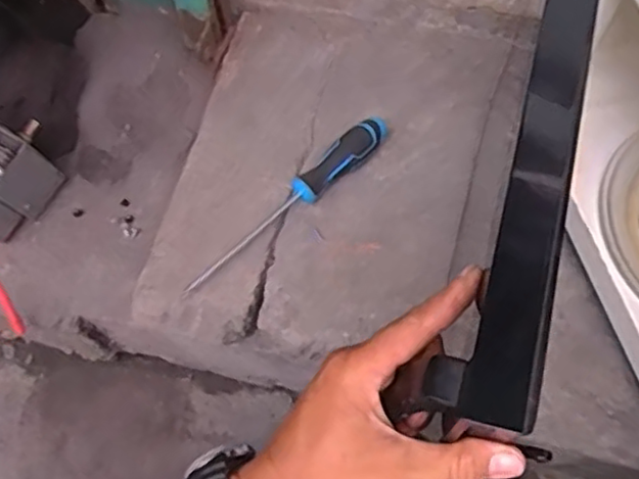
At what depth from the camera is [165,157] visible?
0.766 metres

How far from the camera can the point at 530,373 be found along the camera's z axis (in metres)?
0.306

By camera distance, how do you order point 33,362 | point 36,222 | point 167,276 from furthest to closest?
point 33,362, point 36,222, point 167,276

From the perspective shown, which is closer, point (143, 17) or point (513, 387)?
point (513, 387)

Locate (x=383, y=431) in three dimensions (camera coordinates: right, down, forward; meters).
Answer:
(0.032, 0.096, 0.339)

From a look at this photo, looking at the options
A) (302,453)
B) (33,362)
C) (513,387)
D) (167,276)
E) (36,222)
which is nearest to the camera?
(513,387)

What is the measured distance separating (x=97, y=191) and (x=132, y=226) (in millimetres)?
64

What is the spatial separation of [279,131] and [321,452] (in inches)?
17.80

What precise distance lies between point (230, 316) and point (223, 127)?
0.723 feet

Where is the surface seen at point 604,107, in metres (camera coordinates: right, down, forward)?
(0.260, -0.120, 0.617)

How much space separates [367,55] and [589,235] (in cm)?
34.1

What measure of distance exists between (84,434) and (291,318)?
1.054ft

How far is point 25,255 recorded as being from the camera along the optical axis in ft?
2.355

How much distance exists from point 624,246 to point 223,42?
480 mm

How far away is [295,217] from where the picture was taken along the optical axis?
67.2 cm

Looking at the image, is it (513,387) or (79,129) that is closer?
(513,387)

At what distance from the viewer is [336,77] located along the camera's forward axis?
0.764m

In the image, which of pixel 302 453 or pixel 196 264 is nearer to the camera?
pixel 302 453

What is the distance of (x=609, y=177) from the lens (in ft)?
1.980

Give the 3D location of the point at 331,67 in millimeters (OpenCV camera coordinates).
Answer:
(14, -193, 775)

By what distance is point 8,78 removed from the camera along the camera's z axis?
794 mm

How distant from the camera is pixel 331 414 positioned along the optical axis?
339mm

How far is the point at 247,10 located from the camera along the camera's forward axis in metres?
0.795
